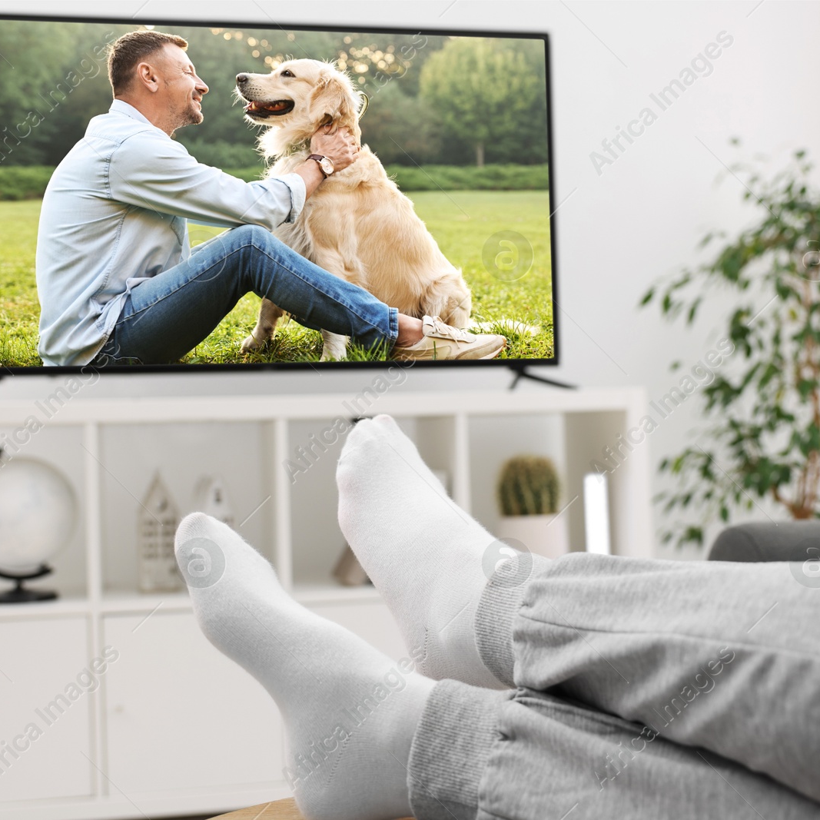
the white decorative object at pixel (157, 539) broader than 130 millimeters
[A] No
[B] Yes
[A] No
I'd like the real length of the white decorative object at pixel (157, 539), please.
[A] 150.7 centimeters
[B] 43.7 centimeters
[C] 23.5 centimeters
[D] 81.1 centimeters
[C] 23.5 centimeters
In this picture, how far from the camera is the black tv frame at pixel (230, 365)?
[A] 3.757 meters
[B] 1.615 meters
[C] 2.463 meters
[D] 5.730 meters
[C] 2.463 meters
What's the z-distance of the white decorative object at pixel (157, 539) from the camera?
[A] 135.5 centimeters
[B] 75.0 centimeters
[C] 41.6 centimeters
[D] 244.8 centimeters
[D] 244.8 centimeters
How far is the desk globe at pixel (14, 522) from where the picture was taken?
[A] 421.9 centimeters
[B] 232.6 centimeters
[B] 232.6 centimeters
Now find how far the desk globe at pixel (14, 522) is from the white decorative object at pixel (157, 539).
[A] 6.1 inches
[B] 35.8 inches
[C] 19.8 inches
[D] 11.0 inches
[D] 11.0 inches
